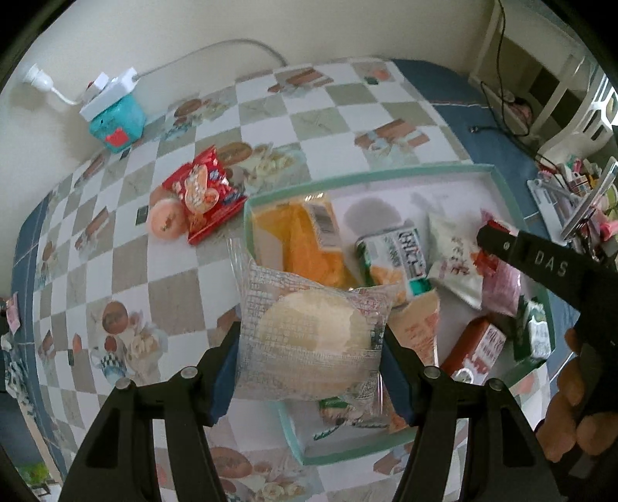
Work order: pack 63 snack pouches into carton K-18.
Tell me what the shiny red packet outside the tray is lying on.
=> The red packet is lying on the checkered tablecloth.
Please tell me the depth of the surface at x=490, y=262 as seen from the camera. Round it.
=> approx. 7 in
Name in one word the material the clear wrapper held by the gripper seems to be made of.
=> Plastic
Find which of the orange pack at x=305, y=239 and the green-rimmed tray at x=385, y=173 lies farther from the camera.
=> the green-rimmed tray
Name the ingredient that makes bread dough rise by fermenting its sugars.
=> Yeast
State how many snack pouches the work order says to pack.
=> The work order says to pack 63 snack pouches.
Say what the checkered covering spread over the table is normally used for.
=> It is normally used to protect and decorate a table.
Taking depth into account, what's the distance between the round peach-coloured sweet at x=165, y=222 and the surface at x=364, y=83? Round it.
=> approx. 14 in
